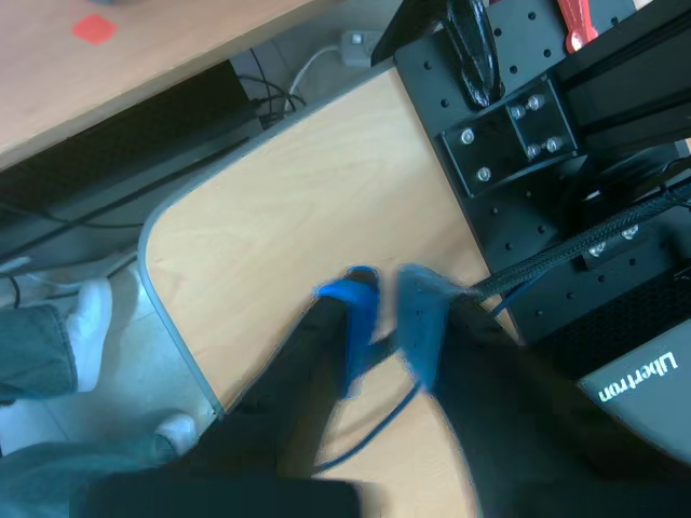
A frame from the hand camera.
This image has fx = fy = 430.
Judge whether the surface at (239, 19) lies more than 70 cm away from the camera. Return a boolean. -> false
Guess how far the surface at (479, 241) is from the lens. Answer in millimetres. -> 329 mm
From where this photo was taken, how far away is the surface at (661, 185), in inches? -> 9.5 in
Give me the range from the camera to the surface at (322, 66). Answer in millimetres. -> 1002 mm
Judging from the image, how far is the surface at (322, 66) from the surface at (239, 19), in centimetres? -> 74.9 cm
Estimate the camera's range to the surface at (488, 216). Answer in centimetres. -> 32.6 cm
